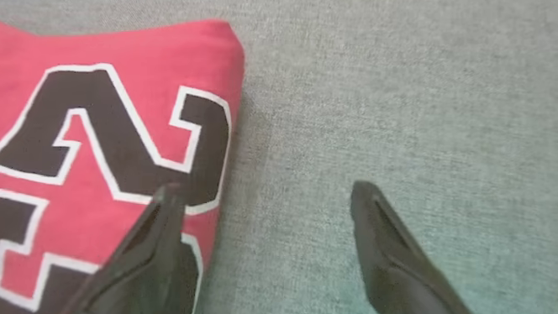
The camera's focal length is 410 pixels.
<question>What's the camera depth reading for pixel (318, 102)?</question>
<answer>16.2 centimetres.</answer>
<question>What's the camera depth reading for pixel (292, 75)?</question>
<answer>16.9 centimetres.</answer>
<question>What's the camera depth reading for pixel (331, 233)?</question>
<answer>13.8 centimetres.</answer>
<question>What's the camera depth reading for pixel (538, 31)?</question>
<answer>17.2 centimetres.</answer>
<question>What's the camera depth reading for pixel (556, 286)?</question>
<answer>12.6 centimetres.</answer>
